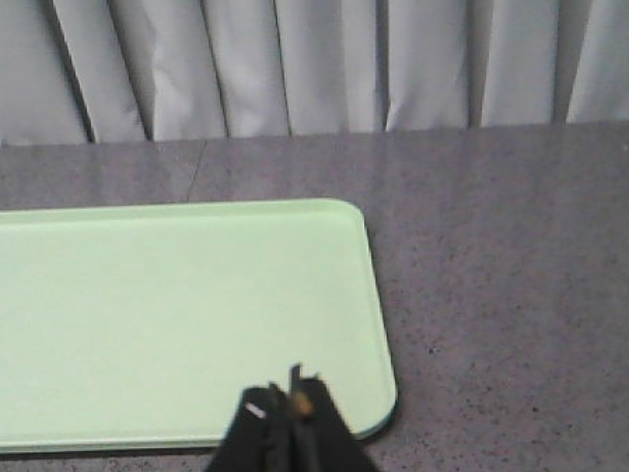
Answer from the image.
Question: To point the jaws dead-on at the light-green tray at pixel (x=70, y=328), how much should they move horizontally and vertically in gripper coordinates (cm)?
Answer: Left by 14.2 cm, down by 14.4 cm

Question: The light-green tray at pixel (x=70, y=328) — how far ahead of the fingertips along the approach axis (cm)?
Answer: 32.1 cm

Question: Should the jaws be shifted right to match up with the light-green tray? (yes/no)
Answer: No

